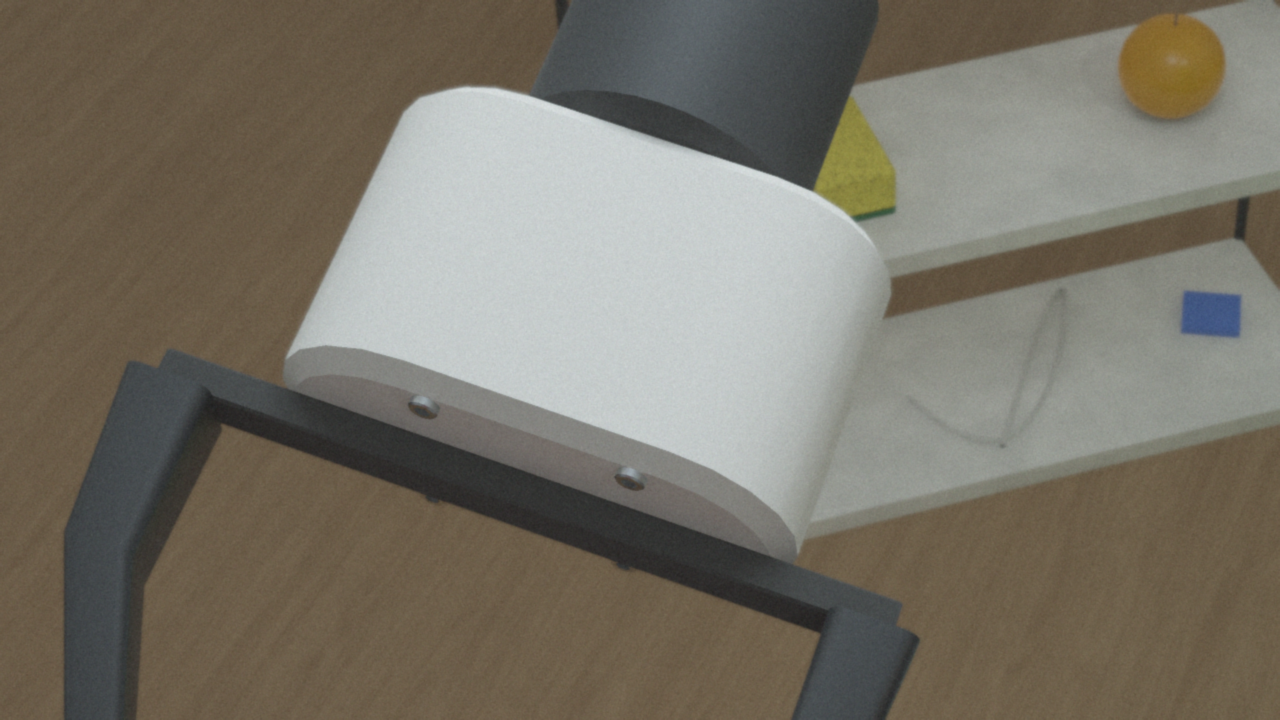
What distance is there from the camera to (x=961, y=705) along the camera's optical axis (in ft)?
5.63

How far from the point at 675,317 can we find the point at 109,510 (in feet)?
0.30

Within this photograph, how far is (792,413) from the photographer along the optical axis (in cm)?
37.1

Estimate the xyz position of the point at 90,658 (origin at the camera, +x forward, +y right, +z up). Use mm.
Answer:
(360, -83, -45)

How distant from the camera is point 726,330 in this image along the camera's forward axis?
37.1cm

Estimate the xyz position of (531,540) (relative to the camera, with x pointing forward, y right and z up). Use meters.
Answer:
(1.870, -0.085, -0.141)

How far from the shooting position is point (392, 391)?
1.213ft

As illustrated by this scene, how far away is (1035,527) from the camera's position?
1842mm

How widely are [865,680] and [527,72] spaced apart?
201.4cm

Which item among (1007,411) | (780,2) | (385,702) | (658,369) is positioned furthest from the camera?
(1007,411)

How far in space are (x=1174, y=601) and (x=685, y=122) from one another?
1460 mm

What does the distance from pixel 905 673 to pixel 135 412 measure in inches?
4.98

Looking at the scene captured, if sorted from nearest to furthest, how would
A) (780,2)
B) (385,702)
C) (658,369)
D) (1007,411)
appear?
(658,369) → (780,2) → (385,702) → (1007,411)

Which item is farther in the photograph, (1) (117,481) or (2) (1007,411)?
(2) (1007,411)

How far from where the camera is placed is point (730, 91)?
15.30 inches

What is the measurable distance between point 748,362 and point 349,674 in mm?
1450

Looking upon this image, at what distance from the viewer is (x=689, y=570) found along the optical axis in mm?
374

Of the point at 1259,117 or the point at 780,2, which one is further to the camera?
the point at 1259,117

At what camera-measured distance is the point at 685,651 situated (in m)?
1.77

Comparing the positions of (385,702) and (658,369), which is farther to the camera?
(385,702)

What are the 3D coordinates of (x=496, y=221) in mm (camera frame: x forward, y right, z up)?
(378, -23, 22)

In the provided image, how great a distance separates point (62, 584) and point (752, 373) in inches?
62.34

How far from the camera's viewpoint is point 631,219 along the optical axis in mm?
378
